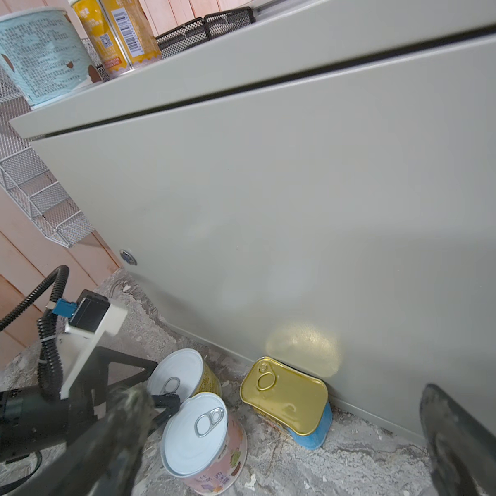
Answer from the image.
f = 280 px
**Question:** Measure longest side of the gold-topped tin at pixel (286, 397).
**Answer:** That's around 99 mm.

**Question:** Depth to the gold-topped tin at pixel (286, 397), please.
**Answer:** Depth: 305 mm.

